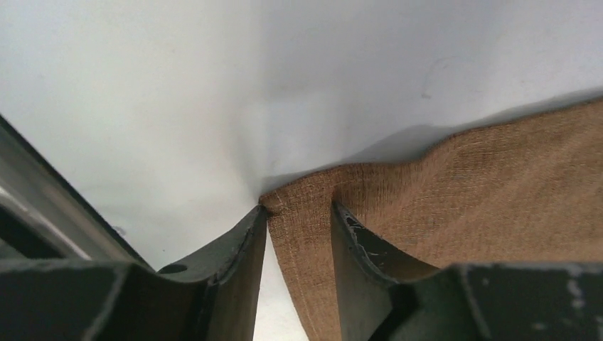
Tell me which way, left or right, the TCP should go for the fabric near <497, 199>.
Right.
